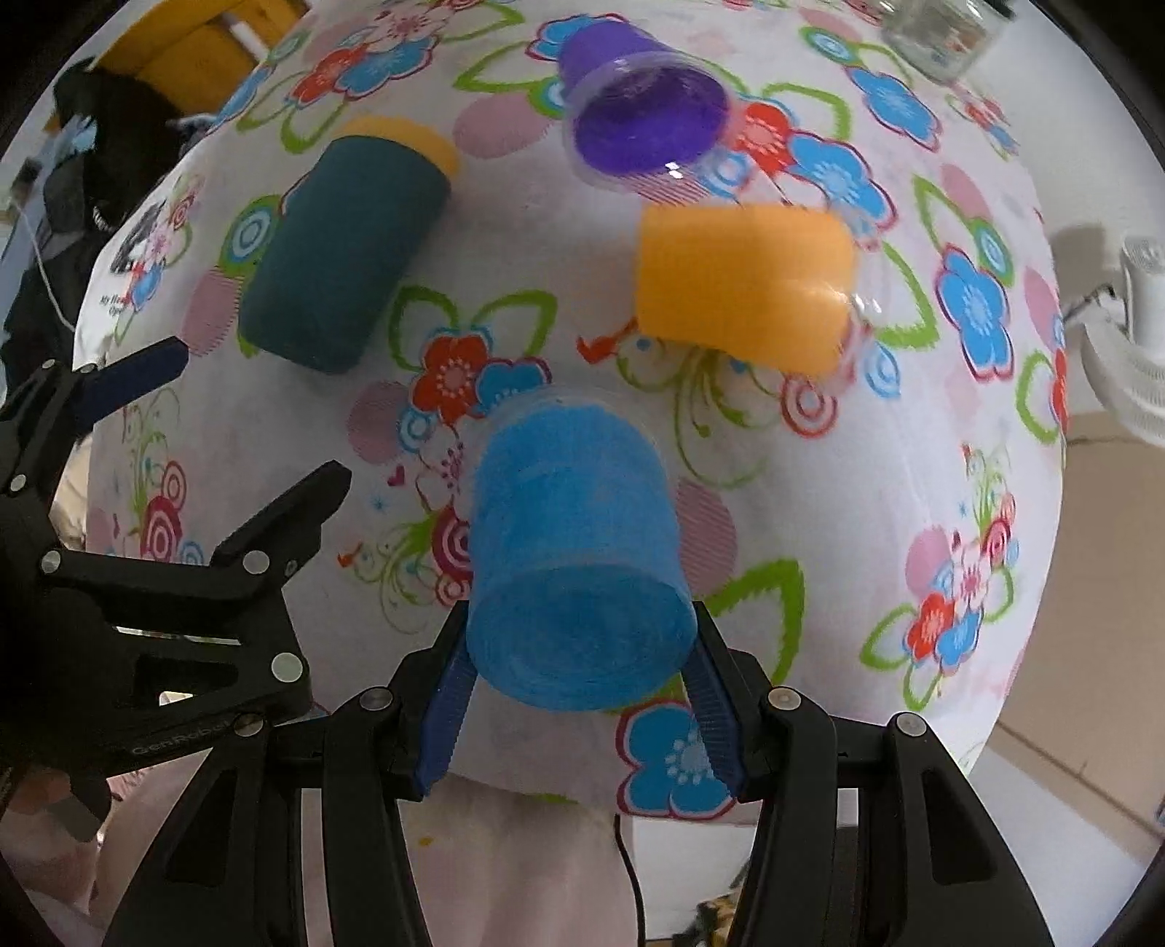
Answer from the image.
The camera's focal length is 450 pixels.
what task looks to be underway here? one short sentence A gripper is picking up or placing a blue cup on the table.
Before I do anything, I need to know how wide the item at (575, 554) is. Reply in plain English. A gripper closing on the item at (575, 554) needs an opening of about 0.049 m.
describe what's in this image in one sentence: A black two-jaw gripper holds a blue cup over a table with a flowery cloth, with purple, orange and dark teal items lying nearby and a second black gripper at left.
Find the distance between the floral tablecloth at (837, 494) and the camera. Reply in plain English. The estimated depth of the floral tablecloth at (837, 494) from the camera is 0.179 m.
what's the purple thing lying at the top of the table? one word Cup
